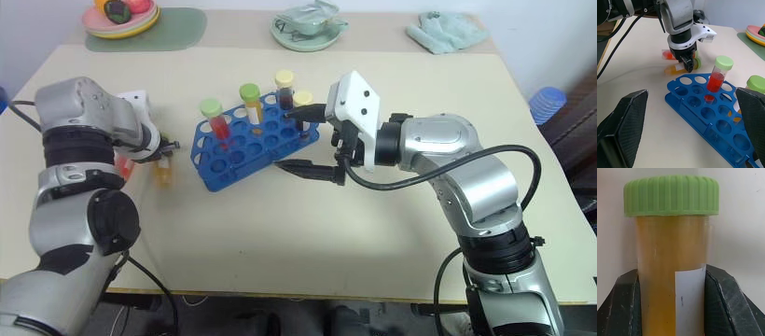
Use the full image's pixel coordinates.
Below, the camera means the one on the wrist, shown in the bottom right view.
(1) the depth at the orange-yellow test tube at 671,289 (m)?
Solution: 0.078 meters
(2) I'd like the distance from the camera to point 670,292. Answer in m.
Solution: 0.078 meters
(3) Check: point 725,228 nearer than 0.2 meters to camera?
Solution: yep
